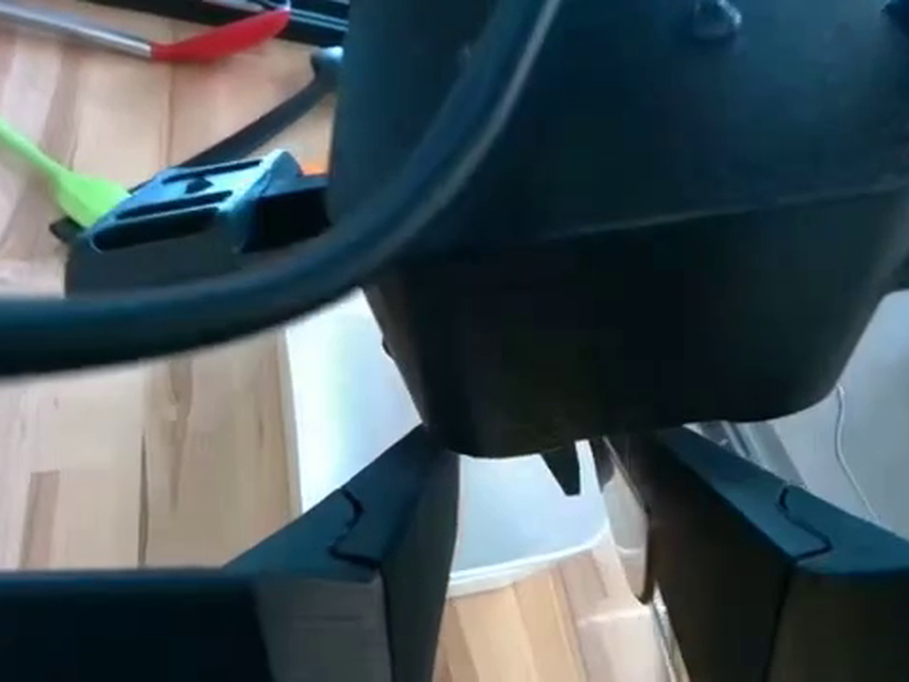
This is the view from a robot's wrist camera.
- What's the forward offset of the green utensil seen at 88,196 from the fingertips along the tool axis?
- The green utensil seen at 88,196 is 26.7 centimetres ahead.
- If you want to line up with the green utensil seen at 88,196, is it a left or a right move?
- Left!
